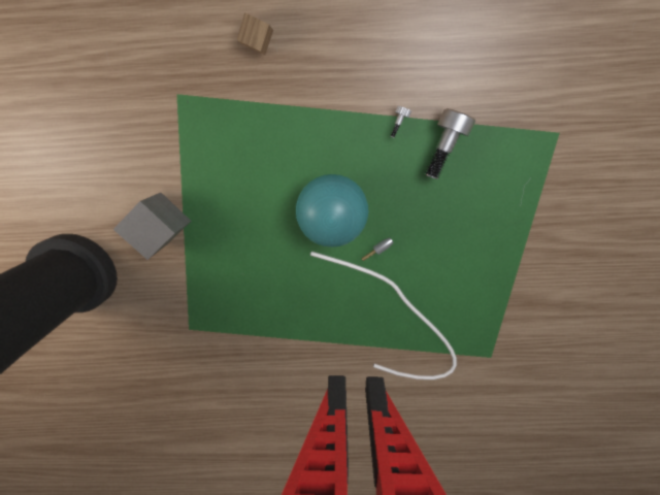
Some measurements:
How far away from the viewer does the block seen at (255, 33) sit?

about 11.9 inches

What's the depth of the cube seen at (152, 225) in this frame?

about 13.5 inches

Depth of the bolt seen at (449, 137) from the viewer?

about 12.9 inches

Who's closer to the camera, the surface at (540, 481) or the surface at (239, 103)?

the surface at (239, 103)

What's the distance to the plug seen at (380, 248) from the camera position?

about 14.9 inches

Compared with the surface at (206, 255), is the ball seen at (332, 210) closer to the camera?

yes

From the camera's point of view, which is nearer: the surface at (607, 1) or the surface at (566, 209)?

the surface at (607, 1)

